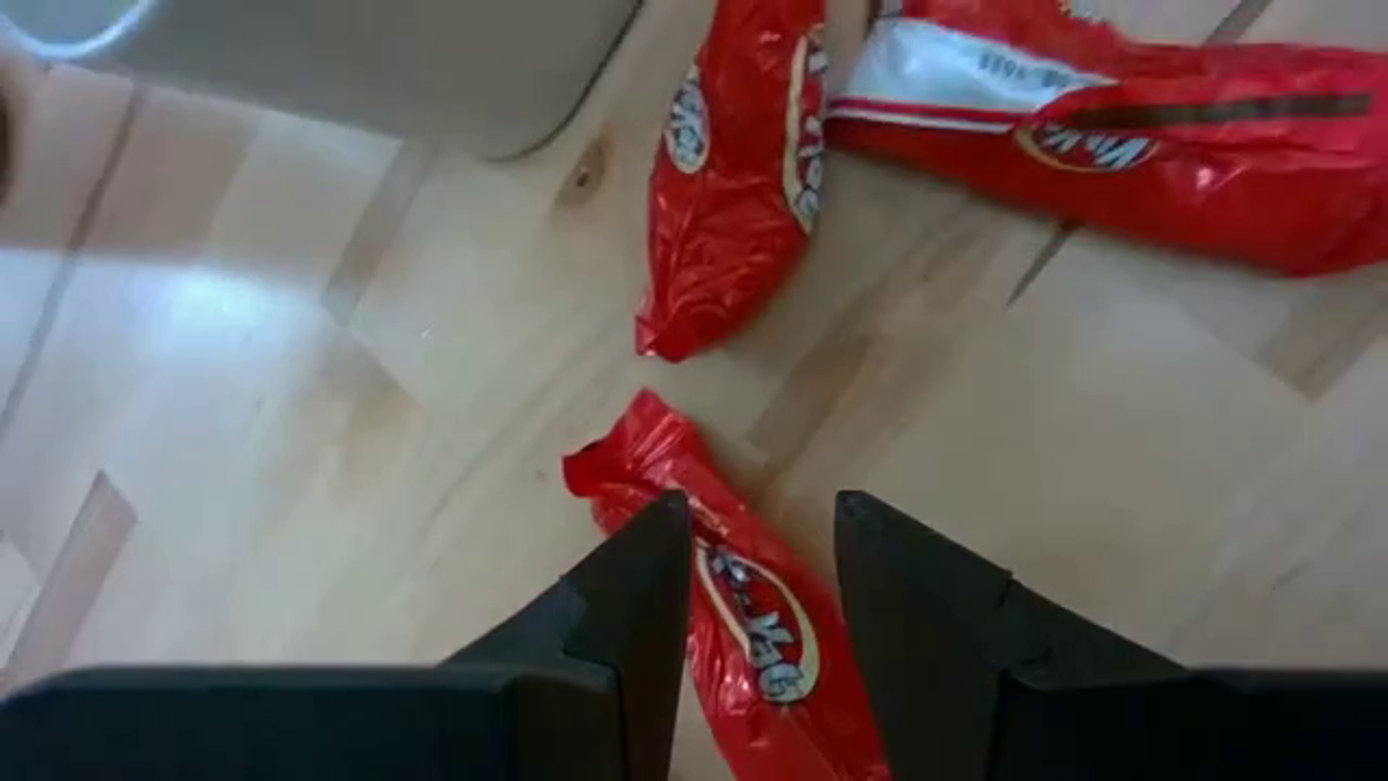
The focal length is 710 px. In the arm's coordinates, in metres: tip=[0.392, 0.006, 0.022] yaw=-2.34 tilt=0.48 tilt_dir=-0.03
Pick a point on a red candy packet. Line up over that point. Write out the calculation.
Red candy packet: at (738, 597)
Going straight down, the gripper lands at: (801, 494)
Offset right in the picture ≈ -0.009 m
Offset up in the picture ≈ -0.017 m
Picture right, in the arm's axes = (cos(yaw), sin(yaw)) = (cos(-2.34), sin(-2.34)) = (-0.696, -0.718)
Picture up, in the arm's axes = (-sin(yaw), cos(yaw)) = (0.718, -0.696)
Move = offset right * picture right + offset up * picture up = -0.009 * (-0.696, -0.718) + (-0.017) * (0.718, -0.696) = (-0.006, 0.018) m
New position = tip + move = (0.392, 0.006) + (-0.006, 0.018) = (0.386, 0.024) m
Distance to move = sqrt((-0.006)^2 + 0.018^2) = 0.019 m
Already lined up (within 0.02 m)? 0.019 < 0.02, so yes
